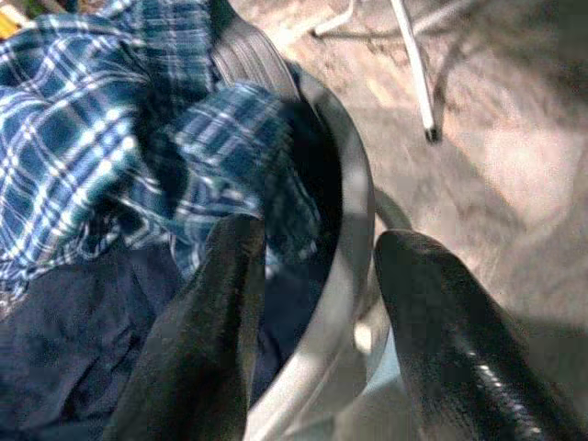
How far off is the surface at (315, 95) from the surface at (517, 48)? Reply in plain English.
The 3D distance between the surface at (517, 48) and the surface at (315, 95) comes to 0.921 m.
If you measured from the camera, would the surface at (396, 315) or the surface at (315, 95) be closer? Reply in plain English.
The nearer to the camera, of the surface at (396, 315) and the surface at (315, 95), is the surface at (396, 315).
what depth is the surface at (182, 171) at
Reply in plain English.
In this image, the depth of the surface at (182, 171) is roughly 0.159 m.
